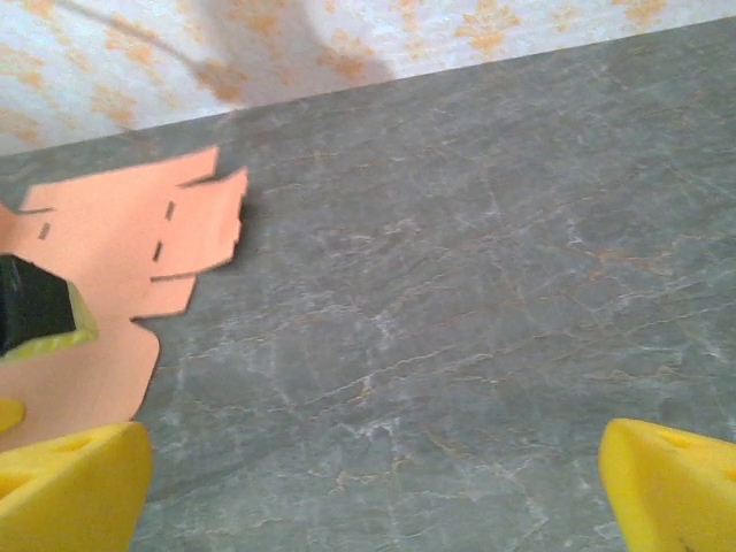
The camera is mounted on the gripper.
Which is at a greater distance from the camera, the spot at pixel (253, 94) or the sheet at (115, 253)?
The spot at pixel (253, 94) is the more distant one.

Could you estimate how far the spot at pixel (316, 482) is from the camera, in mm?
I'd estimate 249 mm.

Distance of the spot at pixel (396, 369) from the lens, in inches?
11.0 in from the camera.

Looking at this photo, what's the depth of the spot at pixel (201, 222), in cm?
Estimated at 41.1 cm.

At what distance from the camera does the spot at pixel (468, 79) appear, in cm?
Estimated at 44.8 cm.

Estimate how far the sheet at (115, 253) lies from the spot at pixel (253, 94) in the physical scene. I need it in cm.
They're about 23.0 cm apart.

